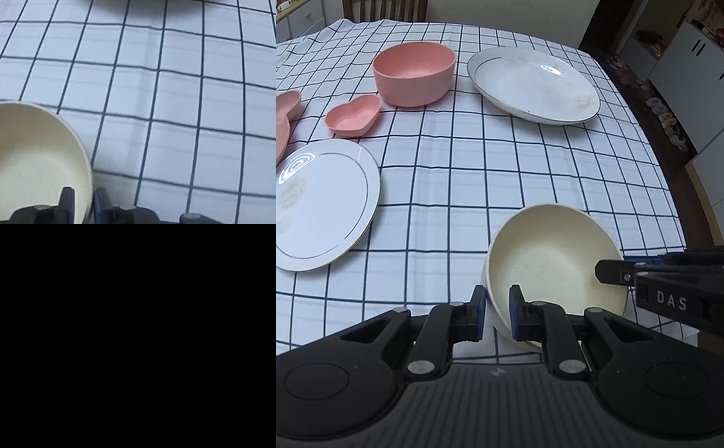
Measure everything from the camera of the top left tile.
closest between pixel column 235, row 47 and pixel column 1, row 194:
pixel column 1, row 194
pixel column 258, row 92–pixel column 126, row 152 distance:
13 cm
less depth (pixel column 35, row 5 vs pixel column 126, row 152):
pixel column 126, row 152
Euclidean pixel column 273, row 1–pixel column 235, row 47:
9 cm
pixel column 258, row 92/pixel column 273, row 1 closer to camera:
pixel column 258, row 92
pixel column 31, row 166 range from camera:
18 cm
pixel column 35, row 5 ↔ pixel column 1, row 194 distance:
22 cm
